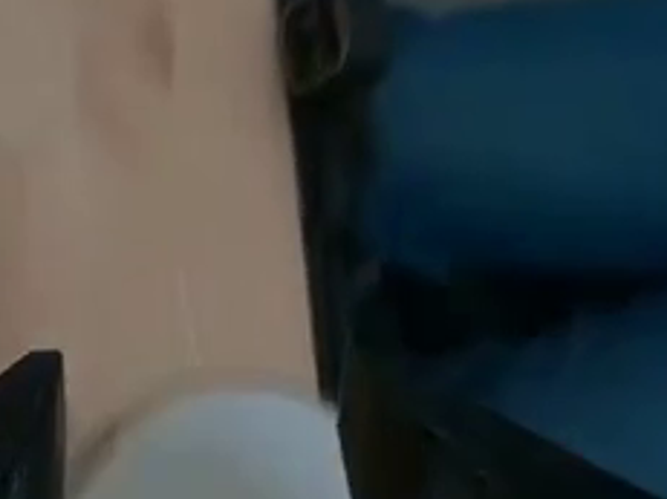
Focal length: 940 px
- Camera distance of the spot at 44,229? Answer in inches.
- ~15.0 in
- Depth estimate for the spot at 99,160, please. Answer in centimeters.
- ~39.9 cm
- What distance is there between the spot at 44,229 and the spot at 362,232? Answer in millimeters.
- ~150 mm
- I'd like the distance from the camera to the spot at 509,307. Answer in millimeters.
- ~720 mm
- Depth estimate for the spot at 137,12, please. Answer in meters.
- ~0.422 m
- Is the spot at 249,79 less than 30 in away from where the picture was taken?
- yes
